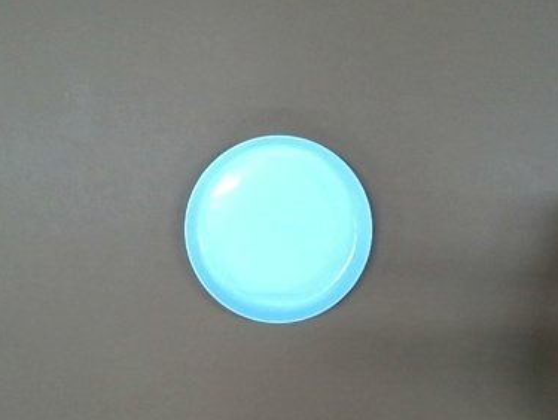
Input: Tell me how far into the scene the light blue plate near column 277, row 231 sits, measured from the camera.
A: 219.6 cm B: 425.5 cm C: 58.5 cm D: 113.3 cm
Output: C
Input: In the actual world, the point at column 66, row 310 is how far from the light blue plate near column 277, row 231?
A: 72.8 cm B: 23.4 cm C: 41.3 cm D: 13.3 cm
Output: B
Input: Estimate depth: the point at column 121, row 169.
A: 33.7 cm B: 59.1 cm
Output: B
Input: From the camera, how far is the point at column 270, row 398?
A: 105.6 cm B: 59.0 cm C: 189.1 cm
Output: B
